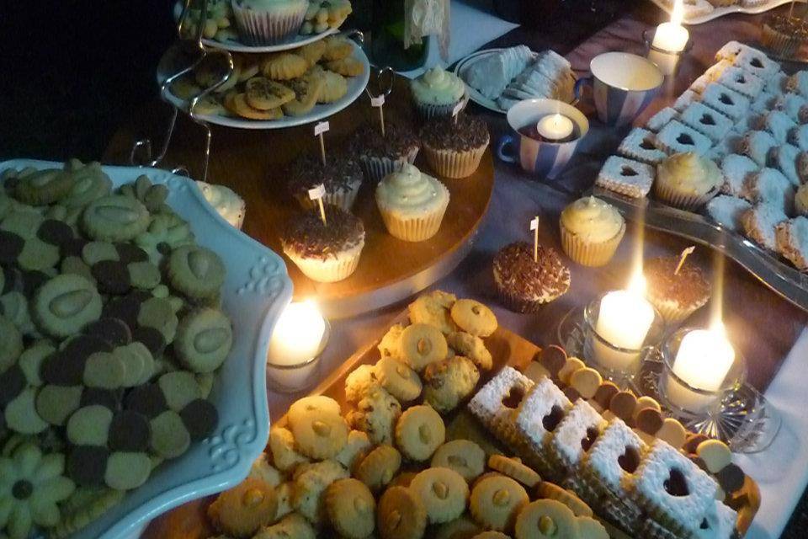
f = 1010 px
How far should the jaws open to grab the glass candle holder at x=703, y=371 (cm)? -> I'd estimate 7.2 cm.
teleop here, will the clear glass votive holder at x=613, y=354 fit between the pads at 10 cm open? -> Yes.
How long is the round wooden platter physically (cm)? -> Looks like 35.1 cm.
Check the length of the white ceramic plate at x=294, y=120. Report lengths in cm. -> It's about 18.0 cm long.
